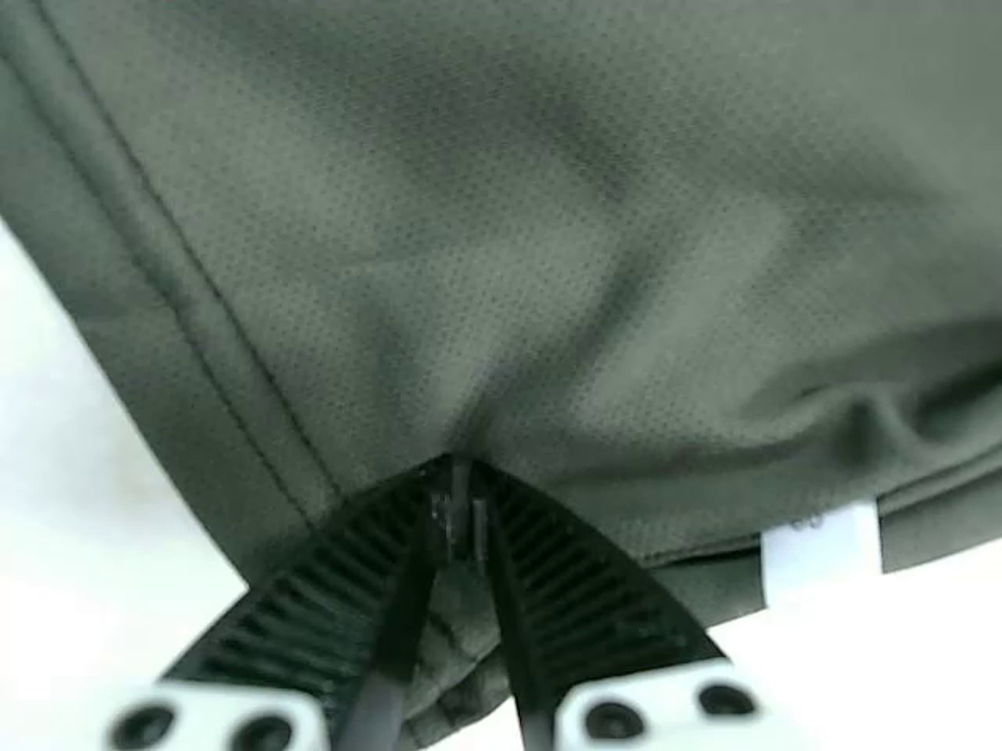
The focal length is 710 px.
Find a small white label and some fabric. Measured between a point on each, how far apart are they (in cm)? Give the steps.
Small white label: pixel (794, 562), depth ≈ 13.4 cm
Fabric: pixel (655, 257), depth ≈ 10.4 cm
Offset across the image ≈ 6.2 cm
Depth offset = 13.4 - 10.4 = 3.0 cm
Distance = sqrt(offset across the image^2 + depth offset^2) = sqrt(6.2^2 + 3.0^2) = 6.9 cm
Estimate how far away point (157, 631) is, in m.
0.137
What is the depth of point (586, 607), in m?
0.087
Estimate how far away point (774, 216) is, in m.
0.106
